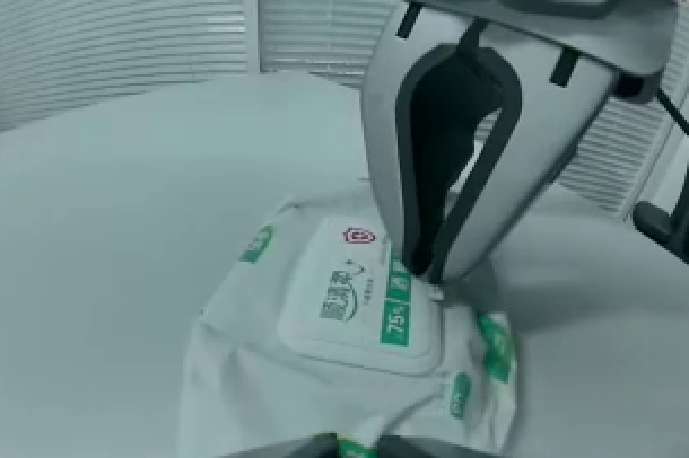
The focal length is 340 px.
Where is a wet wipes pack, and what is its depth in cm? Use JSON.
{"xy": [349, 337], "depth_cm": 13.3}
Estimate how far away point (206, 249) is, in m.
0.222
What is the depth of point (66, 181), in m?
0.285
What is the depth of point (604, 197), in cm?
83.2
